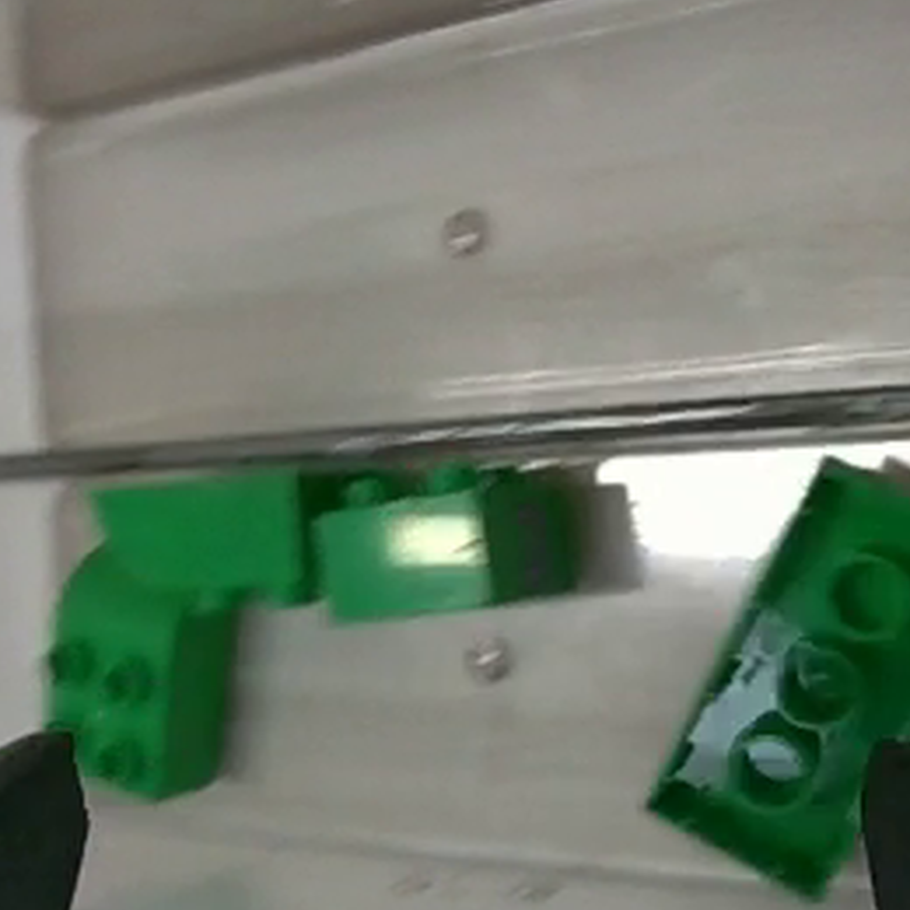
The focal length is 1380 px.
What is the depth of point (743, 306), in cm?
22.6
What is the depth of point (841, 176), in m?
0.22
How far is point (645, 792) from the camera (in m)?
0.24
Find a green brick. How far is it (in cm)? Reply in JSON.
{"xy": [484, 537], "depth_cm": 21.9}
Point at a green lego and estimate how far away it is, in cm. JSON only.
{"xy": [876, 593], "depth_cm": 20.4}
